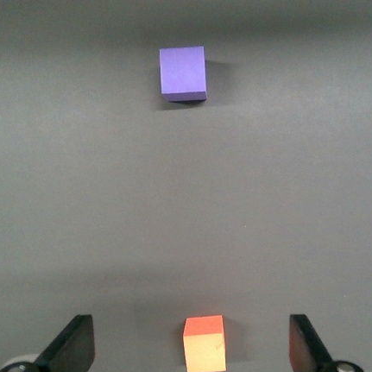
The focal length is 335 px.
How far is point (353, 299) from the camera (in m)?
0.557
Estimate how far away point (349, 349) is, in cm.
57.0
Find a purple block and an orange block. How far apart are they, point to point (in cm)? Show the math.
Purple block: pixel (183, 72), depth ≈ 46.3 cm
Orange block: pixel (204, 344), depth ≈ 50.9 cm
Difference in the image plane ≈ 39.8 cm
Depth difference = 50.9 - 46.3 = 4.6 cm
Distance = √(difference in the image plane² + depth difference²) = √(39.8² + 4.6²) = 40.1 cm
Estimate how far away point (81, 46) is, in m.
0.513
